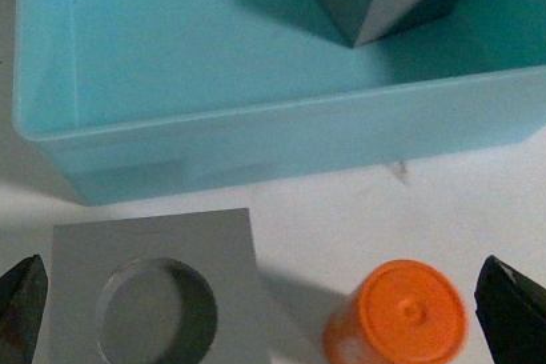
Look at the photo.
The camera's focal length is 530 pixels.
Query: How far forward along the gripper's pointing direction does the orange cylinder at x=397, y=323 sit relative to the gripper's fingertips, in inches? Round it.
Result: About 3 inches.
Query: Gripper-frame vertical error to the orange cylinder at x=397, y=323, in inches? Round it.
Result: 4 inches down.
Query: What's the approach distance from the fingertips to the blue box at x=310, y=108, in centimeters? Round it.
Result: About 15 centimeters.
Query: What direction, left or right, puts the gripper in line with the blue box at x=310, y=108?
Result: Right.
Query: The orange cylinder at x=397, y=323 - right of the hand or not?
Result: Yes.
